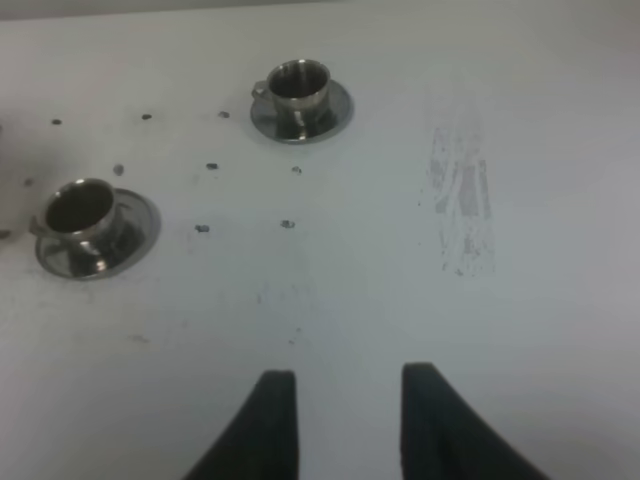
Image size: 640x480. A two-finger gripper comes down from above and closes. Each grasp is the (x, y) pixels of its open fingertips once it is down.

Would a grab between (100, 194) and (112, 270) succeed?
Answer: Yes

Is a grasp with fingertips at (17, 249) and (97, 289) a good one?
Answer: No

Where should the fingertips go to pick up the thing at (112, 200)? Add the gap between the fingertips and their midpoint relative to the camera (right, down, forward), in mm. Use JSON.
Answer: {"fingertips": [[41, 265], [142, 209]], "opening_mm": 88, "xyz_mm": [-179, -6, 485]}

